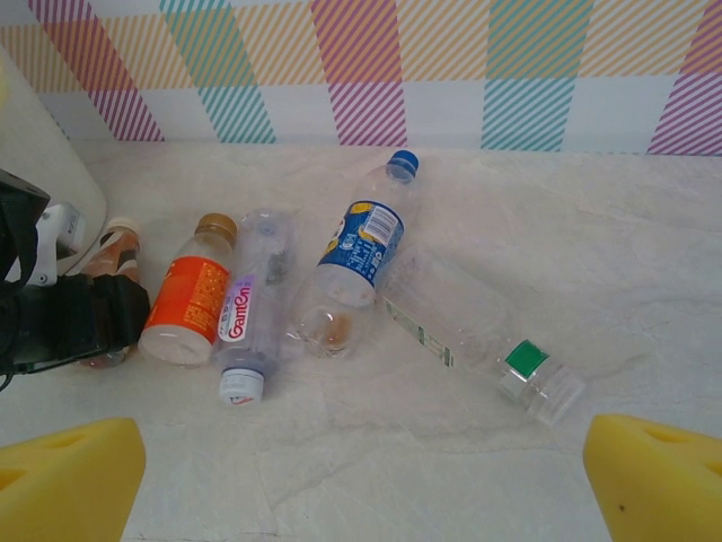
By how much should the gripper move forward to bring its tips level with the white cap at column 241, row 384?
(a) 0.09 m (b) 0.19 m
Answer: (b)
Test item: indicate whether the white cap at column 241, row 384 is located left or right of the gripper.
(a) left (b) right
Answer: (a)
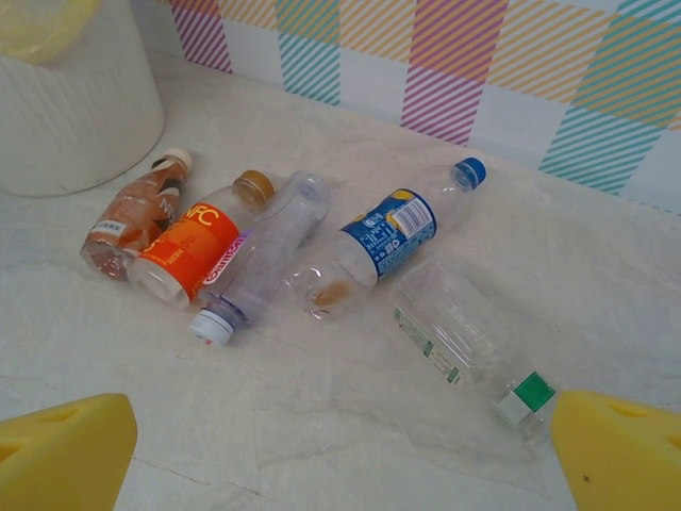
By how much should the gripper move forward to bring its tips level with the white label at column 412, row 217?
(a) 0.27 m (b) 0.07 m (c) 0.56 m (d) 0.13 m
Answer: (a)
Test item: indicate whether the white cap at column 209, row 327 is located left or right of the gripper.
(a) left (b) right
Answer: (a)
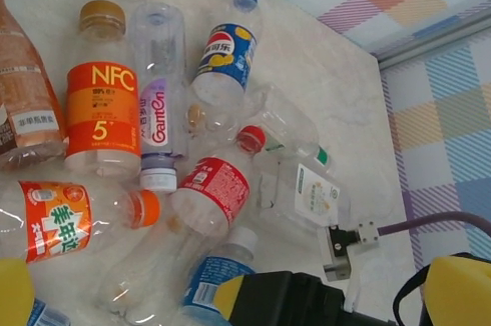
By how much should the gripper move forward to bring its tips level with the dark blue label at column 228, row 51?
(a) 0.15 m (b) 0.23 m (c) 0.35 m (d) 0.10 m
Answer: (c)
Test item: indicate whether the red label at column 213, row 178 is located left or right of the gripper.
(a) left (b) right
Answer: (a)
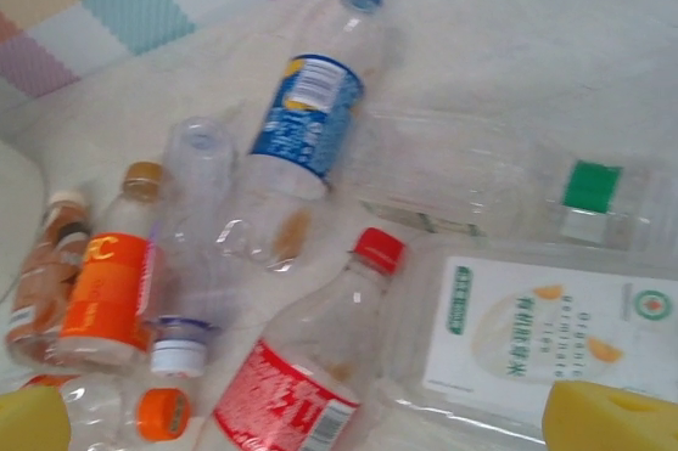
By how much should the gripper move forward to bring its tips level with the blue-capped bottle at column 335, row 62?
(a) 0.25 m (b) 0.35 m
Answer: (a)
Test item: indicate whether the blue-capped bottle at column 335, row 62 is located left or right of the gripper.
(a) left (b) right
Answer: (b)
